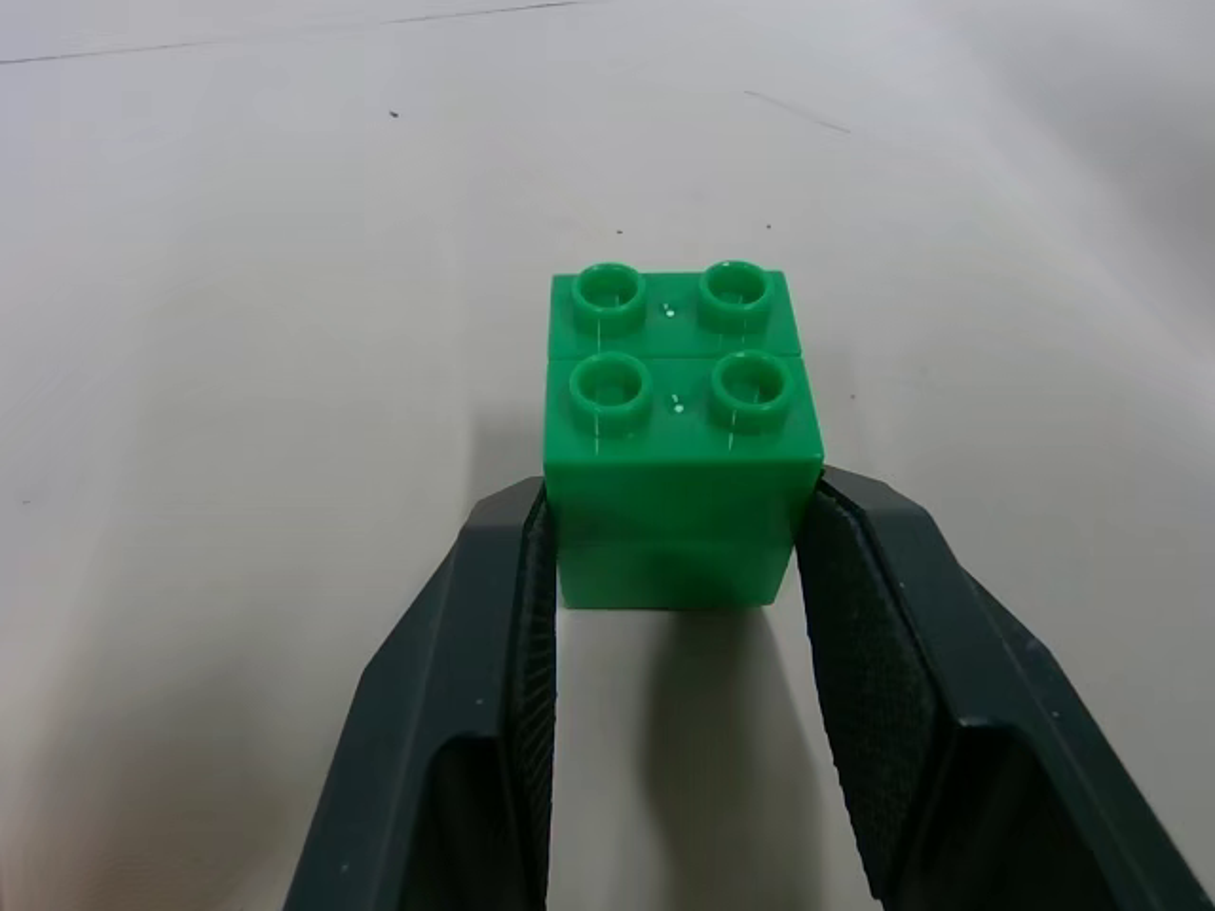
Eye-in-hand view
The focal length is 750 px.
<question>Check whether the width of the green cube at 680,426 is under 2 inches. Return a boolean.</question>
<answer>True</answer>
